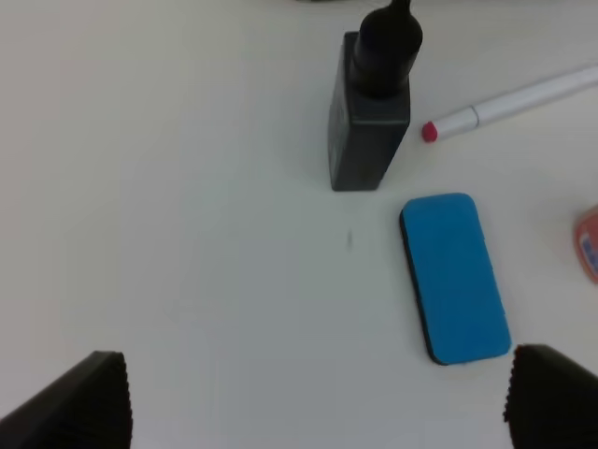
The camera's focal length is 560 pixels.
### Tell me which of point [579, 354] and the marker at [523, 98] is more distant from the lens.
marker at [523, 98]

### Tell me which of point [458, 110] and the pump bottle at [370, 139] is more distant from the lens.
point [458, 110]

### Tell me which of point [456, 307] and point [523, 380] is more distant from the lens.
point [456, 307]

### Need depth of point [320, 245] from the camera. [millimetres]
403

